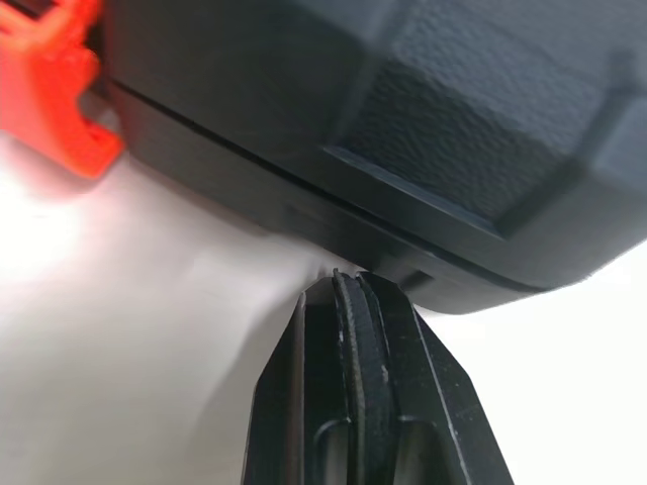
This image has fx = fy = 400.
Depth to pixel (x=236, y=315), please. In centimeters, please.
9.5 cm

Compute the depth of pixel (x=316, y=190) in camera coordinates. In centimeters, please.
7.4 cm

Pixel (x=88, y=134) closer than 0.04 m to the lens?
nope

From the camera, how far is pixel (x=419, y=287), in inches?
3.6 in

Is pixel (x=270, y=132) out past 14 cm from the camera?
nope

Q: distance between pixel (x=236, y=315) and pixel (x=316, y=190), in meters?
0.040 m

